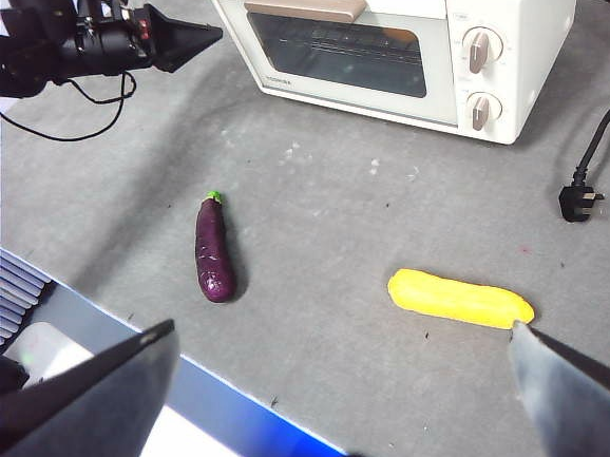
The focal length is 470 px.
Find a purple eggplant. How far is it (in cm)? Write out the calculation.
Position in the image: (216, 278)
Opposite edges: (196, 250), (225, 245)
Size in pixels = √((225 − 196)² + (250 − 245)²) = 29 px
Real size ≈ 3.2 cm
Distance = focal length × real size / size in pixels = 470 × 3.2 / 29 = 51.9 cm
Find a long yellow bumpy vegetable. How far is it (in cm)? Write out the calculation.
Position in the image: (418, 291)
Opposite edges: (389, 285), (533, 316)
Size in pixels = √((533 − 389)² + (316 − 285)²) = 147 px
Real size ≈ 13.2 cm
Distance = focal length × real size / size in pixels = 470 × 13.2 / 147 = 42.2 cm
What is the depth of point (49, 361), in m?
0.551
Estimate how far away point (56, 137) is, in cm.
76.6
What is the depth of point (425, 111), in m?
0.539
